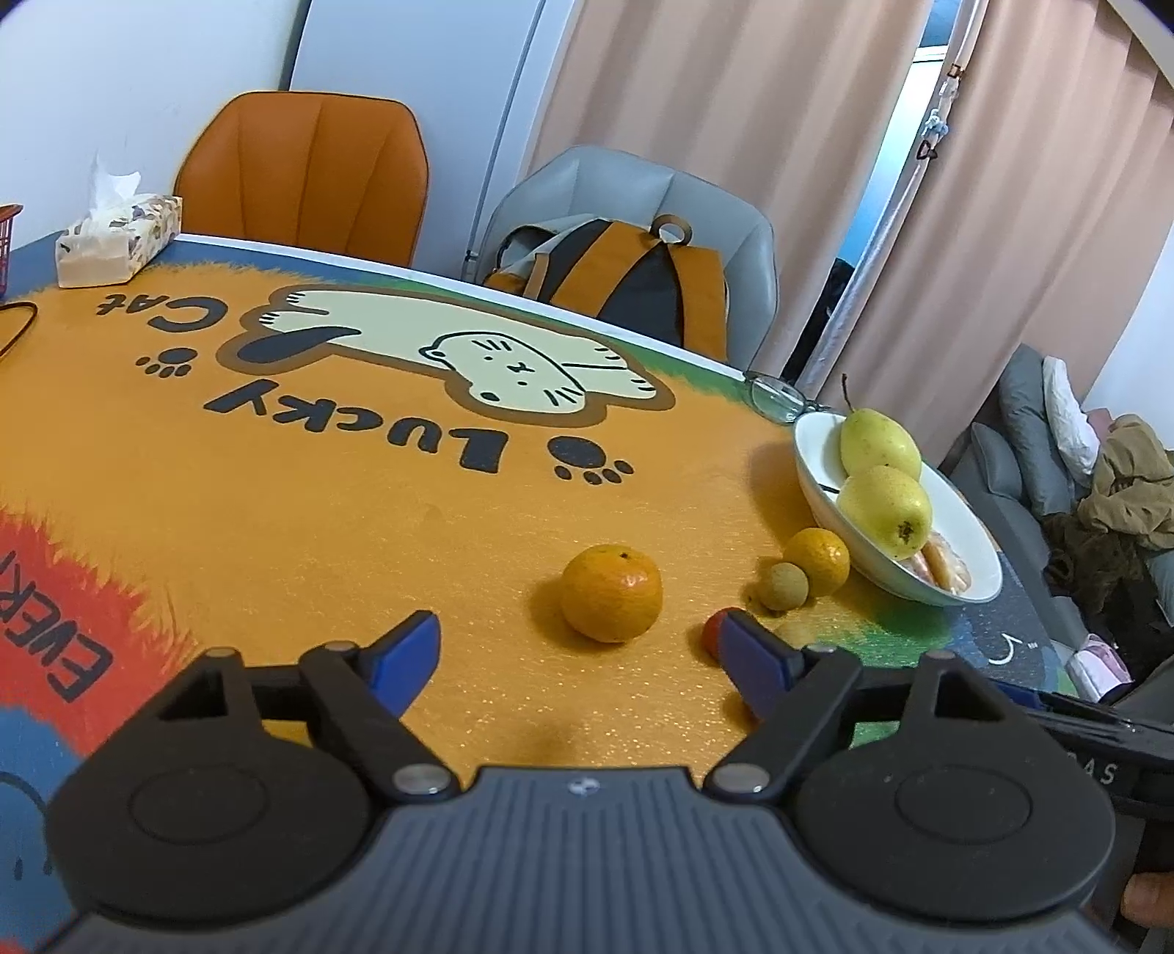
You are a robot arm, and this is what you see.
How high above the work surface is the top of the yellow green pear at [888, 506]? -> 0.072 meters
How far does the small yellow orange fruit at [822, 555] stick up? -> 0.038 meters
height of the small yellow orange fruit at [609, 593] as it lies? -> 0.036 meters
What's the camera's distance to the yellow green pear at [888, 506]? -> 0.285 meters
